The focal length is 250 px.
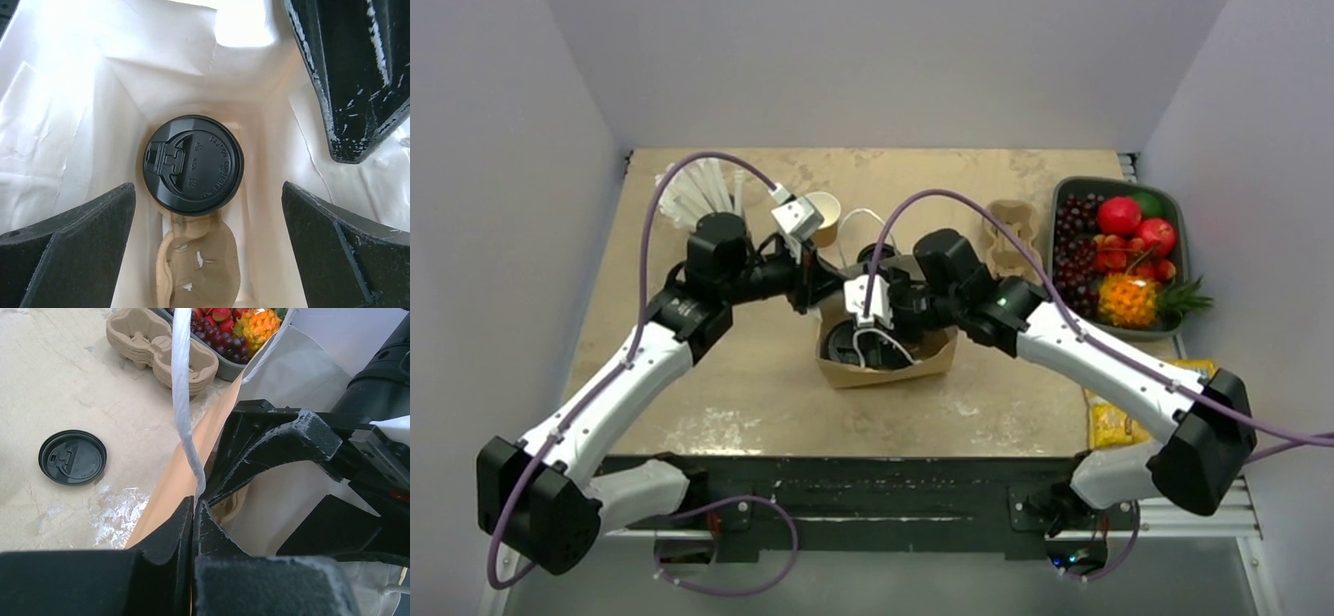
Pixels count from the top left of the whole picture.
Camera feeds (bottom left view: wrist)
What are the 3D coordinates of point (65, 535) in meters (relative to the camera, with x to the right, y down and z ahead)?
(-0.199, 0.099, 0.343)

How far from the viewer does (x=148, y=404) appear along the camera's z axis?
0.47 m

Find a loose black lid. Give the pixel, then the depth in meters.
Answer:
[72, 457], 0.384 meters

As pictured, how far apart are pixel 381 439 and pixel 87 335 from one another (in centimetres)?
57.4

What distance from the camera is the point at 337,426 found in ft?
0.41

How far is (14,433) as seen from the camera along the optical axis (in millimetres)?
384

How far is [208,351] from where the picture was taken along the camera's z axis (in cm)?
47.0

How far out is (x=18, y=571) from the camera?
0.106 feet

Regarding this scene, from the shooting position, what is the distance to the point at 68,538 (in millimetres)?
342

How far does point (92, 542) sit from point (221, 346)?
16.84 inches

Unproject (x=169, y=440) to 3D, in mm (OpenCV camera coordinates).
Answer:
(-72, -43, 453)

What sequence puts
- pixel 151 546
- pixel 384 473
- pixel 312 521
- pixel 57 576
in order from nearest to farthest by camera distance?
pixel 57 576
pixel 151 546
pixel 384 473
pixel 312 521

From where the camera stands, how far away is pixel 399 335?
14.5 centimetres

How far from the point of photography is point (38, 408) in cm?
41.2

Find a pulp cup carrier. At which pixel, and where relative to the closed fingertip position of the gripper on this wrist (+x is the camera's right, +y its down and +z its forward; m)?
[160, 346], offset (-0.080, -0.236, 0.300)

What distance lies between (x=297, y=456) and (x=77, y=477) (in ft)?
1.15

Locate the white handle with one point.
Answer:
(183,404)

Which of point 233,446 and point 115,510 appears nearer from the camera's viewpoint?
point 233,446

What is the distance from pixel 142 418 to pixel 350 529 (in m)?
0.38

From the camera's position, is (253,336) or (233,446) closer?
(233,446)
